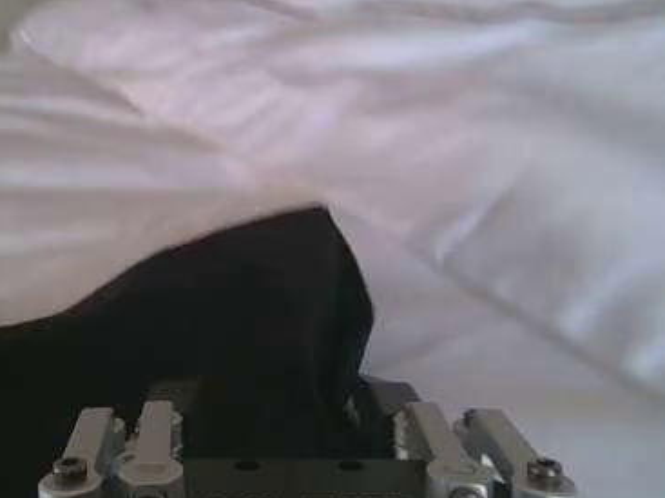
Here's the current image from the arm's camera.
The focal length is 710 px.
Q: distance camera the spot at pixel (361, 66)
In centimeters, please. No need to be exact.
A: 47 cm
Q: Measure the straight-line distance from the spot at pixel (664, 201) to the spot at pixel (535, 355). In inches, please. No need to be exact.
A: 3 in
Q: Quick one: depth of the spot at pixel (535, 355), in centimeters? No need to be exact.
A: 24 cm
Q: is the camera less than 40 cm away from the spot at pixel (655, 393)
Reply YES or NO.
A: YES
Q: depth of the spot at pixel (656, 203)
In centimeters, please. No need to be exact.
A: 25 cm
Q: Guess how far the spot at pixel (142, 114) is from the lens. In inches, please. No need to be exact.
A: 25 in
